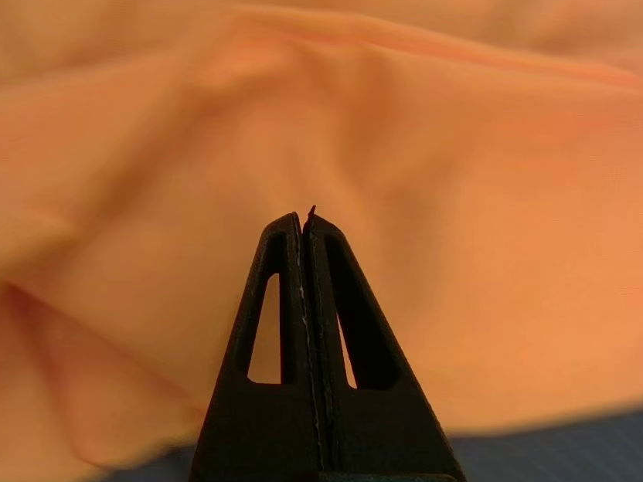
Depth reading at the spot at pixel column 123, row 32?
=> 12.0 cm
The spot at pixel column 583, row 282 or the spot at pixel column 82, row 402, farther from camera?
=> the spot at pixel column 583, row 282
Could you estimate how far the spot at pixel column 10, row 67 is from the camera?
=> 11.4 cm
